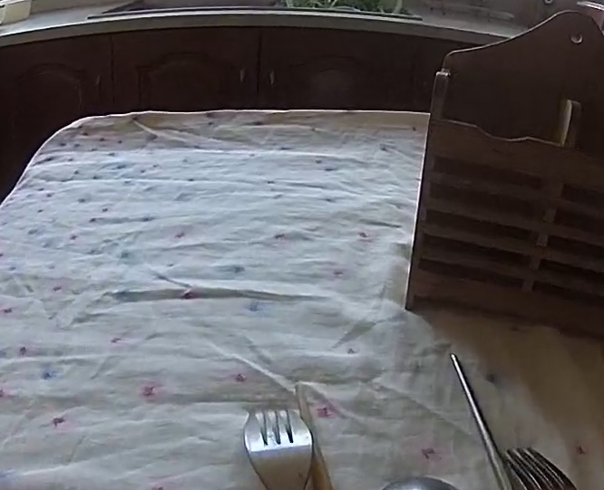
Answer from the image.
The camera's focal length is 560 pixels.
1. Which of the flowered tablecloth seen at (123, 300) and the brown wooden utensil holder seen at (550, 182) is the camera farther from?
The flowered tablecloth
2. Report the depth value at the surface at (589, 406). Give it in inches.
10.1 inches
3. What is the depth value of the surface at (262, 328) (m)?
0.304 metres
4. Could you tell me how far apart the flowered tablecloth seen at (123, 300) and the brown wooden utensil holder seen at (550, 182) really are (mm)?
248 millimetres
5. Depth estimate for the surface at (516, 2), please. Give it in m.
1.502 metres
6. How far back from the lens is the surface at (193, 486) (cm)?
21.2 centimetres
